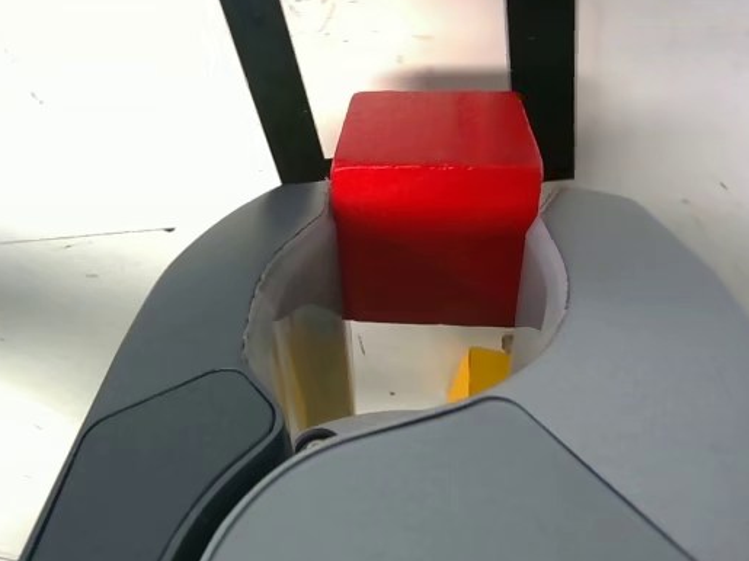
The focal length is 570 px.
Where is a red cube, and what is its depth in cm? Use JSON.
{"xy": [437, 170], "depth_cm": 10.5}
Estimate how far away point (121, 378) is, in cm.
7.7
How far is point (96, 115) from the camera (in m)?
0.20
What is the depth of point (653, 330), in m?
0.07
